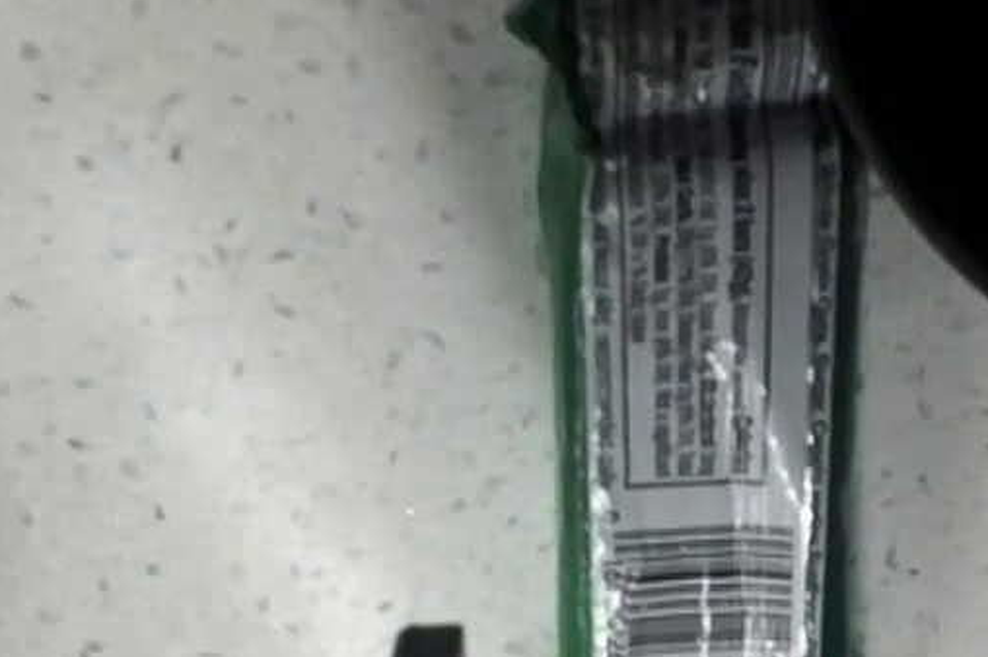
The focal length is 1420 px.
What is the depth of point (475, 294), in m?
0.204
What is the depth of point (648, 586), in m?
0.198
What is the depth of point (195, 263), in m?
0.201
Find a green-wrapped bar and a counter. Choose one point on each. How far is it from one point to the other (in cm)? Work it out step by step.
Green-wrapped bar: at (706, 411), depth ≈ 18.8 cm
Counter: at (203, 220), depth ≈ 19.8 cm
Gap across the image ≈ 7.5 cm
Depth gap = 19.8 - 18.8 = 1.0 cm
Total distance = √(gap across the image² + depth gap²) = √(7.5² + 1.0²) = 7.6 cm
